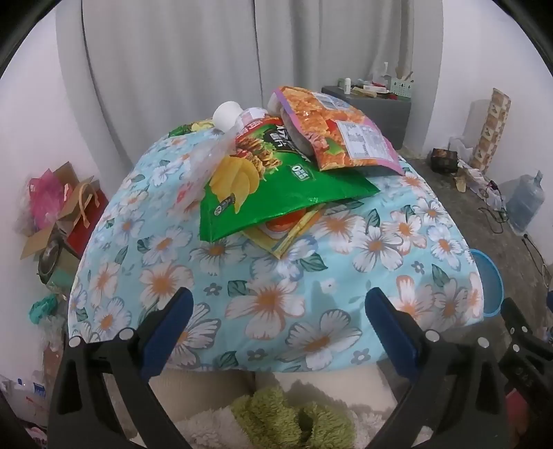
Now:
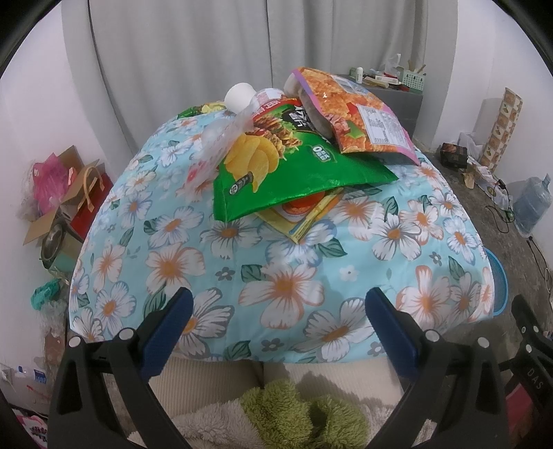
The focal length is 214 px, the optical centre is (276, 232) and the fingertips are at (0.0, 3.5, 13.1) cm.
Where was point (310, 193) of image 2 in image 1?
[289, 212]
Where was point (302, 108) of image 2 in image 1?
[283, 127]
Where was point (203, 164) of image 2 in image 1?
[191, 185]
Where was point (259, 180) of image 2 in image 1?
[241, 201]
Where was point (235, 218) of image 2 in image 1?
[220, 238]
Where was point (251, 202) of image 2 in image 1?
[234, 222]
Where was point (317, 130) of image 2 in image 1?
[298, 148]
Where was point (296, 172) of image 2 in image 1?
[275, 192]
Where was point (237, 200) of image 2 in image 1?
[221, 221]
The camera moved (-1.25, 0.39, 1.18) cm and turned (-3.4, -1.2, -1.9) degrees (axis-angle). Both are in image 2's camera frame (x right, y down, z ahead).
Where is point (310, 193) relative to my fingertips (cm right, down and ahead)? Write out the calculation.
Match in image 1: (289, 212)
Lens distortion: small
Without the rotation = (289, 212) rotated by (3.4, 1.2, 1.9) degrees = (294, 200)
Parallax in x = 294 - 310 = -16 px
Pixels from centre = 294 - 276 = 18 px
Depth = (focal length * move right - pixels from centre * move ahead) / parallax = (214 * (-1.25) - 18 * 1.18) / (-16) = (-267.5 - 21.24) / (-16) = -288.74 / (-16) = 18.0 cm
Right of the camera = (x - centre x) * depth / focal length = (310 - 276) * 18.0 / 214 = 2.9 cm
Down from the camera = (y - centre y) * depth / focal length = (193 - 232) * 18.0 / 214 = -3.3 cm
Offset = (right, down, depth) - fingertips = (2.9, -3.3, 18.0) - (0.0, 3.5, 13.1) = (2.9, -6.8, 4.9) cm
Is that point where the fingertips would close? no
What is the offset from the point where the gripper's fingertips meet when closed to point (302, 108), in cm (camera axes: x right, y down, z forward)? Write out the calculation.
Match in image 1: (283, 127)
Lens distortion: too large to triangulate
Depth by eye: about 23.1 cm
Right of the camera: about 3.2 cm
Down from the camera: about -15.4 cm
Offset = (right, down, depth) - fingertips = (3.2, -15.4, 23.1) - (0.0, 3.5, 13.1) = (3.2, -18.9, 10.0) cm
Is that point where the fingertips would close? no
